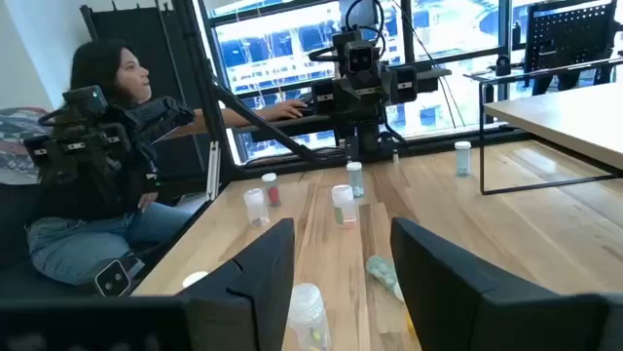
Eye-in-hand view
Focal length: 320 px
Pixel (272, 258) sits 0.07 m from the camera.
Pixel (483, 53) is at a depth of 3.30 m.
Along the camera's viewing axis, pixel (595, 67) is 2.09 m out.
Going straight from pixel (247, 253) to pixel (34, 68) covers 1.85 m.
The image puts pixel (443, 242) at a depth of 0.08 m.
